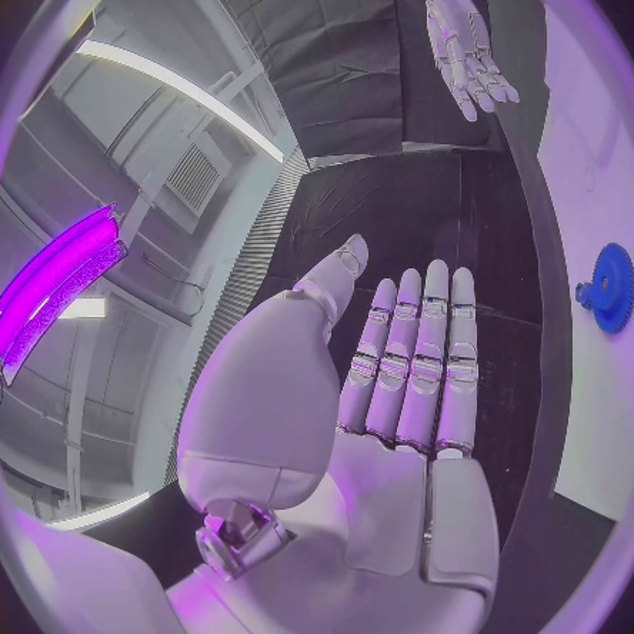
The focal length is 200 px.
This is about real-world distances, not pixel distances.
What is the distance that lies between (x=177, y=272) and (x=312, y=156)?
2078 millimetres

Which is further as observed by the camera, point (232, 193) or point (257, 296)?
point (232, 193)

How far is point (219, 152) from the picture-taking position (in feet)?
6.915

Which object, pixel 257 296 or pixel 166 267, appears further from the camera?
pixel 166 267

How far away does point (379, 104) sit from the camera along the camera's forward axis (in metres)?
0.762

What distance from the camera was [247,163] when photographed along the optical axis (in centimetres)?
218.4

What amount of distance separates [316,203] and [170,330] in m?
2.095

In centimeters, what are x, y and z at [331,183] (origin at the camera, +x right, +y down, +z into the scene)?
(9.4, -70.8, 118.5)

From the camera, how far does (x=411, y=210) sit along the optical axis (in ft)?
2.721

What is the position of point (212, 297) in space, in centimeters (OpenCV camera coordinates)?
(-105.2, -15.6, 180.9)

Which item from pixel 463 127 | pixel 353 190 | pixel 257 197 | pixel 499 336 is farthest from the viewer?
pixel 257 197

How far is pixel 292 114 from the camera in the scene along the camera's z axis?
1.027 m

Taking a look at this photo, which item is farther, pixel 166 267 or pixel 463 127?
pixel 166 267

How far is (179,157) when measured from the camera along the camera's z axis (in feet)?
5.263

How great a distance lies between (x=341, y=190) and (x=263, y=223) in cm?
77.0

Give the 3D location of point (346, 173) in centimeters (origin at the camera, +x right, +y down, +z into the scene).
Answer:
(18.4, -74.7, 113.8)

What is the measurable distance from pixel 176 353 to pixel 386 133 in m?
2.534

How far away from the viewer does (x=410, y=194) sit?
2.781 feet

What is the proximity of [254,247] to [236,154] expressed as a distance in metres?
1.634

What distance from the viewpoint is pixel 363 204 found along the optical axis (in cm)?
99.6

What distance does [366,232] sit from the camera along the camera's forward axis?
3.094 feet

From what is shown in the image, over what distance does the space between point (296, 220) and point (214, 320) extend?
1.021 metres

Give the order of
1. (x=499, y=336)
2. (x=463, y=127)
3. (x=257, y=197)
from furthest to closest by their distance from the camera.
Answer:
(x=257, y=197) → (x=463, y=127) → (x=499, y=336)
